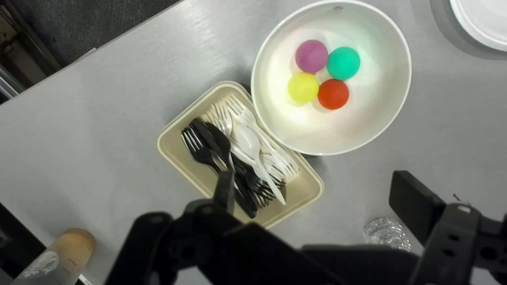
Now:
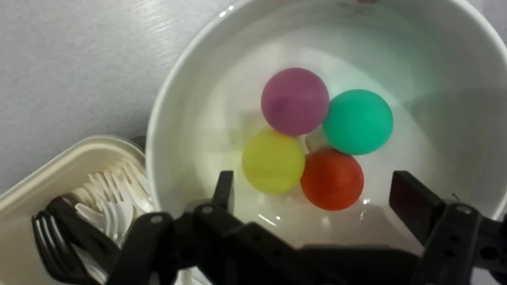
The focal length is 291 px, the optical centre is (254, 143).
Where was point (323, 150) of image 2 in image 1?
[327, 80]
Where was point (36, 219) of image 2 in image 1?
[184, 132]
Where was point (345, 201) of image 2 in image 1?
[340, 104]
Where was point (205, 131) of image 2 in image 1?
[269, 76]
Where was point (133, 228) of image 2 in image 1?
on the gripper
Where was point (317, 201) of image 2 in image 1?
[326, 105]
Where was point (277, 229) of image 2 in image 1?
[307, 125]
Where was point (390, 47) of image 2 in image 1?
[355, 25]
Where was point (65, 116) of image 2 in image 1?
[196, 76]
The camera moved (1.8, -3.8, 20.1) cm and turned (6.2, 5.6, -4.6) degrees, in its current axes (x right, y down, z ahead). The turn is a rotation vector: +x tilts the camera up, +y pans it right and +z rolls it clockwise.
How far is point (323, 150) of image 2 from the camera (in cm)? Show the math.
In image 1: (327, 80)
Lens distortion: small
With the camera's turn undone = (327, 80) rotated by (-6.2, -5.6, 4.6) degrees = (300, 118)
Disparity in y = 118 - 150 = -32 px
Pixels from centre = 118 - 143 = -25 px
Depth = (focal length · move down - pixels from centre · move ahead) / disparity = (291 · (-3.8) - (-25) · 20.1) / (-32) = (-1105.8 - (-502.5)) / (-32) = -603.3 / (-32) = 18.9 cm
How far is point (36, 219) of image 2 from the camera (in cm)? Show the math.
In image 1: (184, 132)
Lens distortion: small
With the camera's turn undone = (184, 132) rotated by (-6.2, -5.6, 4.6) degrees = (153, 157)
Disparity in x = 153 - 36 = 117 px
Pixels from centre = 153 - 254 = -101 px
Depth = (focal length · move right - pixels from centre · move ahead) / disparity = (291 · 1.8 - (-101) · 20.1) / 117 = (523.8 - (-2030.1)) / 117 = 2553.9 / 117 = 21.8 cm
